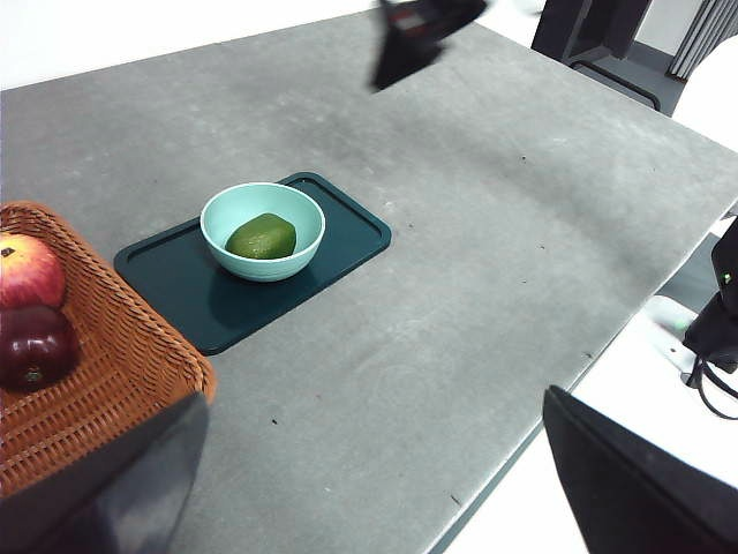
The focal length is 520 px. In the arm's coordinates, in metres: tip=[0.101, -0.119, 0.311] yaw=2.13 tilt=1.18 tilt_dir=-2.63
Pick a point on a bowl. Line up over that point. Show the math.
Bowl: pixel (263, 268)
Going straight down, the gripper lands: below the image
Gap right in the image ≈ -0.082 m
Gap up in the image ≈ 0.297 m
Image right, in the arm's axes = (cos(yaw), sin(yaw)) = (cos(2.13), sin(2.13)) = (-0.531, 0.848)
Image up, in the arm's axes = (-sin(yaw), cos(yaw)) = (-0.848, -0.531)
Move = gap right × image right + gap up × image up = -0.082 × (-0.531, 0.848) + 0.297 × (-0.848, -0.531) = (-0.208, -0.227) m
Target = tip + move = (0.101, -0.119) + (-0.208, -0.227) = (-0.107, -0.346) m
Length of the move = √((-0.208)² + (-0.227)²) = 0.308 m
Lined up before the move (within 0.02 m)? 0.308 ≥ 0.02, so no
